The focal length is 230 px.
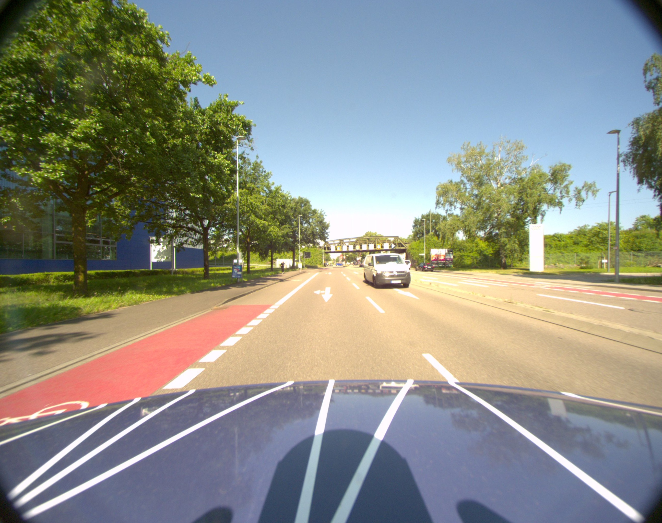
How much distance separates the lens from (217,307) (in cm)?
876

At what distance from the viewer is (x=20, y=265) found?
23600 mm

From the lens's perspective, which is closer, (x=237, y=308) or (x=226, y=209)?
(x=237, y=308)

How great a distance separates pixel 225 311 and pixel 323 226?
4082 centimetres

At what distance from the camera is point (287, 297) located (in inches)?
430

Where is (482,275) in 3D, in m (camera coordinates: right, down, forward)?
(17.20, 1.26, 26.69)

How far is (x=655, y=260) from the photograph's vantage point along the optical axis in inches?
1076

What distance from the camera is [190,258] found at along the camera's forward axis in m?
52.0

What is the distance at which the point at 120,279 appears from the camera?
17.5 metres

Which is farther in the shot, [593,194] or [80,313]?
[593,194]

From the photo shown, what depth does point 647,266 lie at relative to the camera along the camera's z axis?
27.3 metres

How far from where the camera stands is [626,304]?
842 cm

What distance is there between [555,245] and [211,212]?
176ft

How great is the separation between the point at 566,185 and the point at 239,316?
36.7 meters

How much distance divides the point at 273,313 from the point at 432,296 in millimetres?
6679

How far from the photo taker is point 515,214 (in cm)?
3004

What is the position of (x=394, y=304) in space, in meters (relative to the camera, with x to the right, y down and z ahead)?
(2.27, 1.48, 8.49)

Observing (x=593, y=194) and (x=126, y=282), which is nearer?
(x=126, y=282)

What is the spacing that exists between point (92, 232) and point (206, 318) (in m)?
61.7

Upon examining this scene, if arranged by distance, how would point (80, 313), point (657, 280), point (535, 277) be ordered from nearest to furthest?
point (80, 313)
point (657, 280)
point (535, 277)

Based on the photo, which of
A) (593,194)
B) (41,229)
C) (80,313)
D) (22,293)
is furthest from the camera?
(593,194)

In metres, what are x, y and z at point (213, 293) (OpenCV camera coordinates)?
(-6.02, 1.49, 11.80)

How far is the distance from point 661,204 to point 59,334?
31.3 metres
